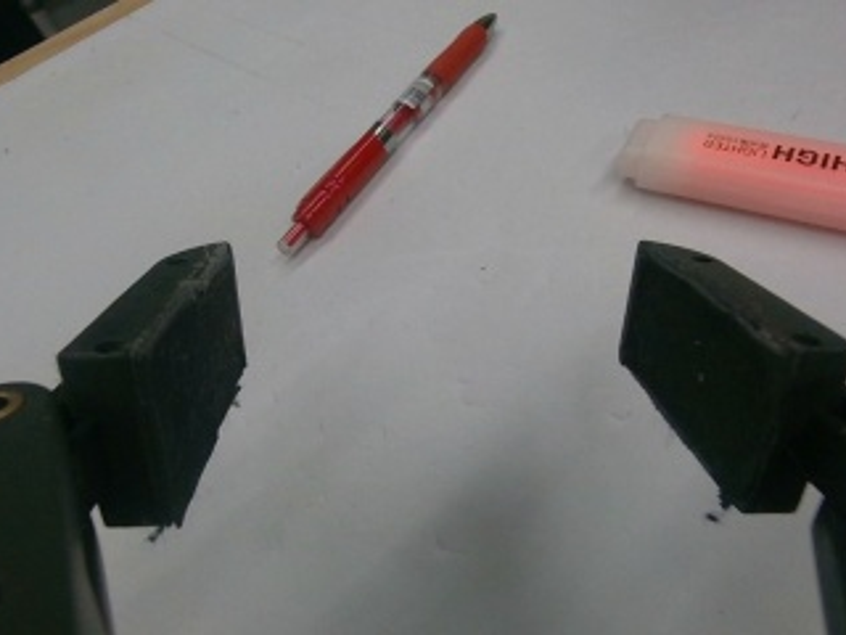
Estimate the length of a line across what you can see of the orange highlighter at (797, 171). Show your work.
Real size ≈ 2.3 cm
Opposite edges: (788, 219), (805, 138)
Apparent size = √((805 - 788)² + (219 - 138)²) = 83 px
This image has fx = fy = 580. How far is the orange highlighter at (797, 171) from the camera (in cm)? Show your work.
Distance = focal length · real size / apparent size = 580 · 2.3 / 83 = 16.1 cm
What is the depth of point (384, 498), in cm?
13.6
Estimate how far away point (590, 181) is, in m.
0.186
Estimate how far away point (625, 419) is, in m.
0.135
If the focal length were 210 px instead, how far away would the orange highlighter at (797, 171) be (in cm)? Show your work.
Distance = focal length · real size / apparent size = 210 · 2.3 / 83 = 5.8 cm
